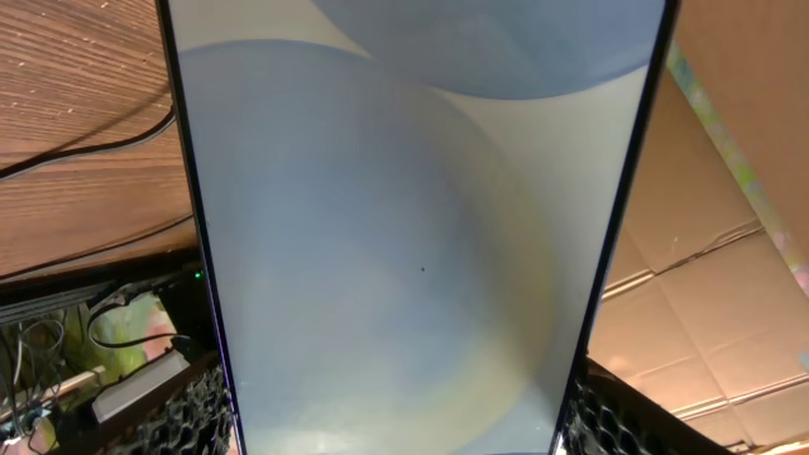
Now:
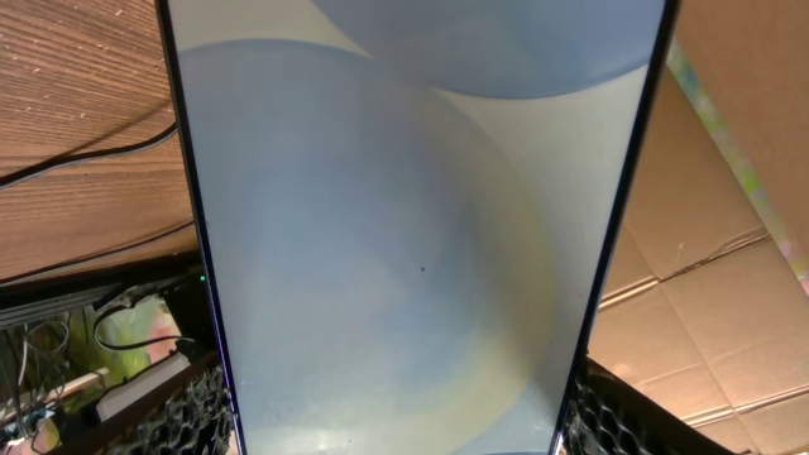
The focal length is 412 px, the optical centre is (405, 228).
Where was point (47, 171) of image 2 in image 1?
[35, 167]
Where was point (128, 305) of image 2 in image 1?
[122, 302]
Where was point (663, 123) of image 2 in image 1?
[657, 116]
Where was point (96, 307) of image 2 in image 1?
[90, 305]
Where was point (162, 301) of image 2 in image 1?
[157, 299]
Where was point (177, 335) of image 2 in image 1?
[173, 333]
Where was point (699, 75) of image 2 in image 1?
[694, 68]
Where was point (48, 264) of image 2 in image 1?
[40, 262]
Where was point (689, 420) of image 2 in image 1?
[685, 411]
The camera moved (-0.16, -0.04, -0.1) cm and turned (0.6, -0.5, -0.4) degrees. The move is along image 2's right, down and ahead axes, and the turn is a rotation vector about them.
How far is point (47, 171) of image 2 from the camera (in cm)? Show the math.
Match in image 1: (35, 167)
Lens distortion: small
Corrected for the turn = (35, 167) rotated by (-0.6, 0.5, 0.4) degrees = (42, 169)
Shift in x = 42 - 47 = -5 px, too small to triangulate
Estimated depth ≈ 22.0 cm
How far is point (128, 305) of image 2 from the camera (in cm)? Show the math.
Match in image 1: (122, 302)
Lens distortion: small
Corrected for the turn = (122, 302) rotated by (-0.6, 0.5, 0.4) degrees = (126, 304)
Shift in x = 126 - 128 = -2 px, too small to triangulate
Estimated depth ≈ 46.2 cm
